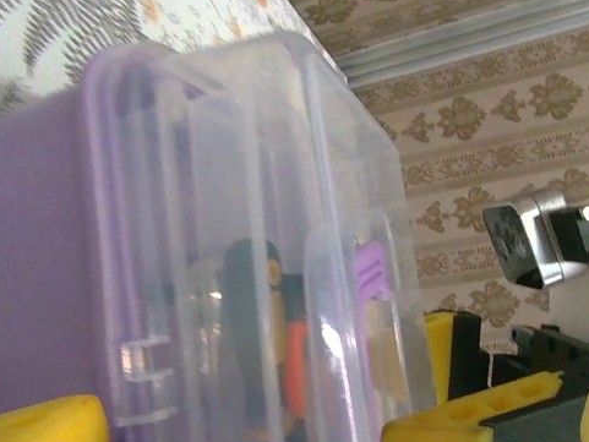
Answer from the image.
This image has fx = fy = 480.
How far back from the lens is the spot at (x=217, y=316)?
12.7 cm
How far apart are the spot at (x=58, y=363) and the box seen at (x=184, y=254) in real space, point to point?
4.8 cm
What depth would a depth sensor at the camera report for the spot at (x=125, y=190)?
13.1 cm
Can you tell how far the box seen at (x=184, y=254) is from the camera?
13.0 cm
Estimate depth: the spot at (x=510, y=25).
67.4 cm
